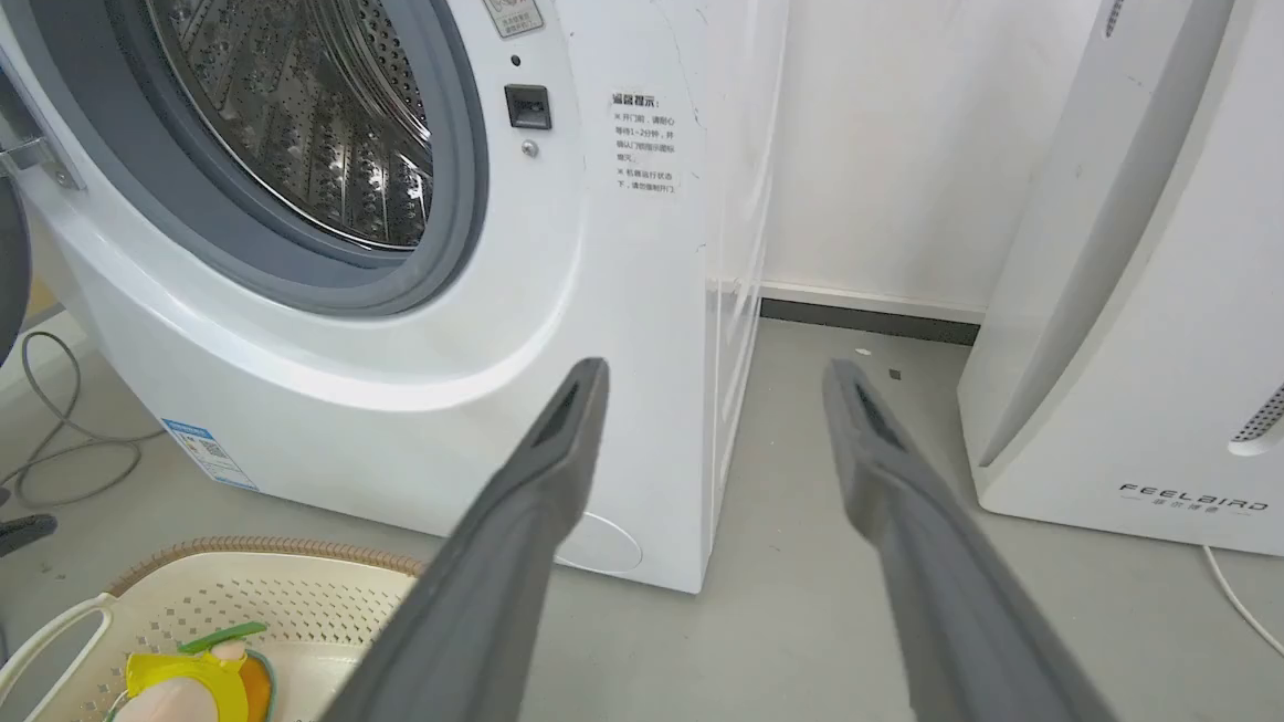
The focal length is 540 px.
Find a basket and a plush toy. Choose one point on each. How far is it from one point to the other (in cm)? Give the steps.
Basket: at (322, 589), depth ~ 46.7 cm
Plush toy: at (203, 689), depth ~ 37.5 cm
Offset in the image plane ~ 4.6 cm
Depth offset = 46.7 - 37.5 = 9.2 cm
Total distance = sqrt(offset in the image plane**2 + depth offset**2) = sqrt(4.6**2 + 9.2**2) = 10.3 cm
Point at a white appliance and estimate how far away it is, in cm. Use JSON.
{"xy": [400, 191], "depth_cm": 57.2}
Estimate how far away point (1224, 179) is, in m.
0.356
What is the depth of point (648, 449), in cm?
41.2
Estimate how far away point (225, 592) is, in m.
0.470
